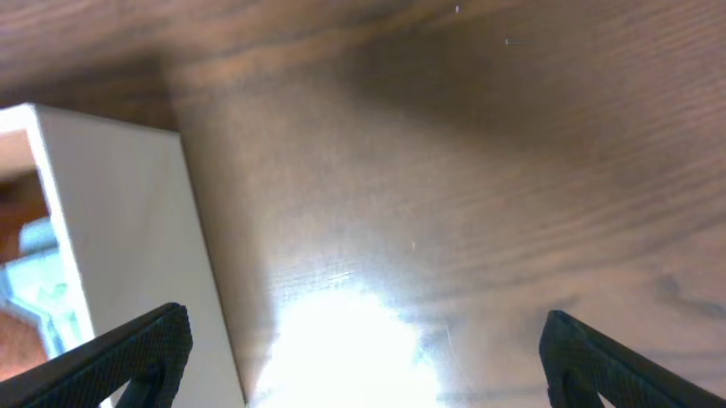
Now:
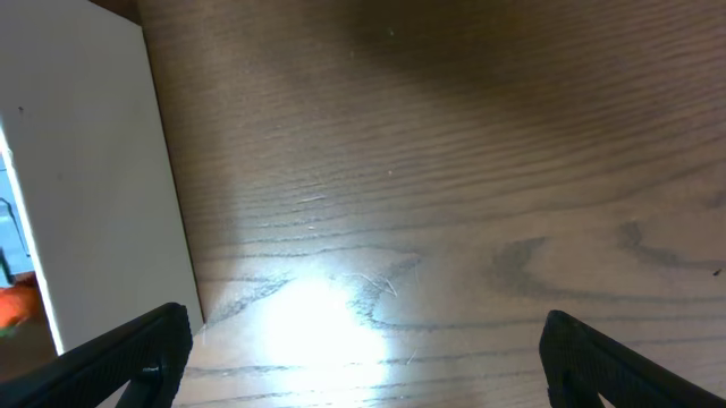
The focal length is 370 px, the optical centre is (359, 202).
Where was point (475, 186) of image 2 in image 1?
[498, 251]
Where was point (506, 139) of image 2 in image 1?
[523, 204]
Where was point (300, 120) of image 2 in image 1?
[324, 204]
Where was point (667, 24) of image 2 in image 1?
[667, 82]
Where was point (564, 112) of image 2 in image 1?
[577, 173]
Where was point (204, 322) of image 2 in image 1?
[246, 402]
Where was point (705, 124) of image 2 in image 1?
[725, 171]
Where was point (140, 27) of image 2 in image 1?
[177, 135]
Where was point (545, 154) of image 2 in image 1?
[564, 215]
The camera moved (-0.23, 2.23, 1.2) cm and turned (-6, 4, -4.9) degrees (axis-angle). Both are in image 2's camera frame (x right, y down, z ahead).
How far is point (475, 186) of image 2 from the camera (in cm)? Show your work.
Match in image 1: (498, 251)
Lens distortion: small
Without the rotation = (498, 251) rotated by (6, -4, 4.9) degrees = (465, 222)
Parallax in y = 222 - 186 = 36 px
Pixels from centre = 222 - 202 = 20 px
Depth = (focal length · move down - pixels from centre · move ahead) / parallax = (370 · 2.23 - 20 · 1.2) / 36 = (825.1 - 24) / 36 = 801.1 / 36 = 22.3 cm
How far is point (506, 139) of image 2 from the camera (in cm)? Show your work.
Match in image 1: (523, 204)
Lens distortion: small
Without the rotation = (523, 204) rotated by (6, -4, 4.9) degrees = (494, 178)
Parallax in y = 178 - 139 = 39 px
Pixels from centre = 178 - 202 = -24 px
Depth = (focal length · move down - pixels from centre · move ahead) / parallax = (370 · 2.23 - (-24) · 1.2) / 39 = (825.1 - (-28.8)) / 39 = 853.9 / 39 = 21.9 cm
